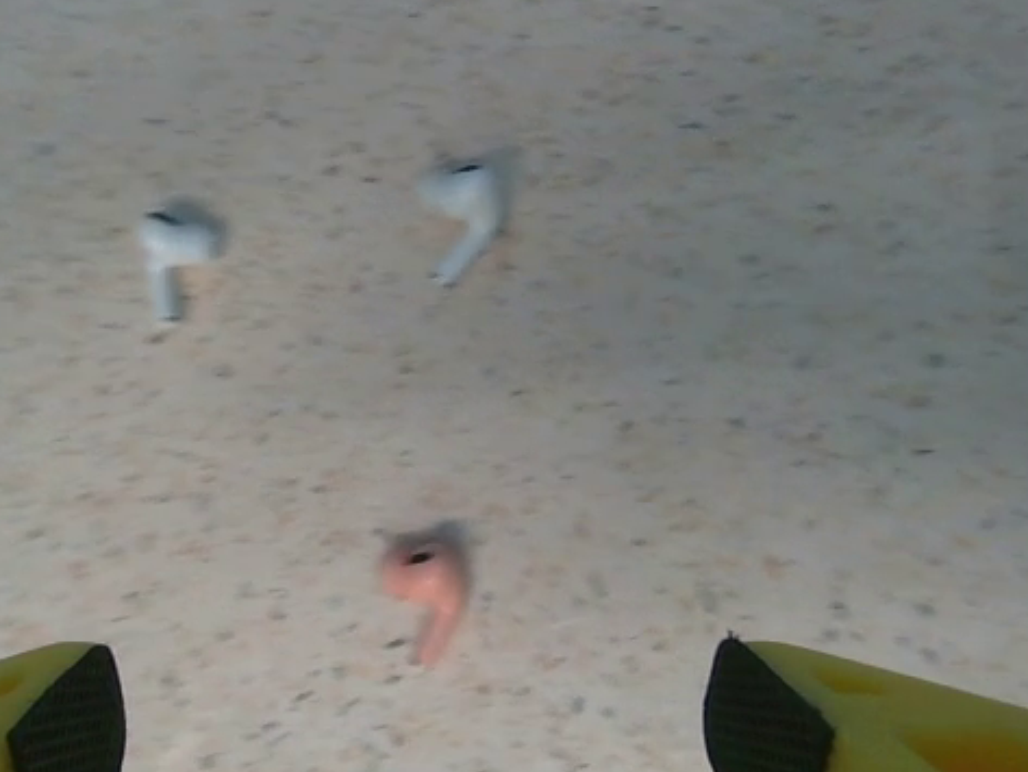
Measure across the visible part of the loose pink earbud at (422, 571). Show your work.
True span ~ 2.8 cm
Opposite edges: (407, 535), (451, 636)
Span in the image = sqrt((451 - 407)**2 + (636 - 535)**2) = 110 px
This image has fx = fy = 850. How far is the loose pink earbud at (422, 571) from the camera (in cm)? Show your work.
Distance from the camera = focal length * true span / span in the image = 850 * 2.8 / 110 = 21.6 cm
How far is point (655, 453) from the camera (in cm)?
21.1
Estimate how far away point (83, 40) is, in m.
0.268
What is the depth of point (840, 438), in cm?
20.0
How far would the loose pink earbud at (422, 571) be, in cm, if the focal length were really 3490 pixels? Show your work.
Distance from the camera = focal length * true span / span in the image = 3490 * 2.8 / 110 = 88.8 cm
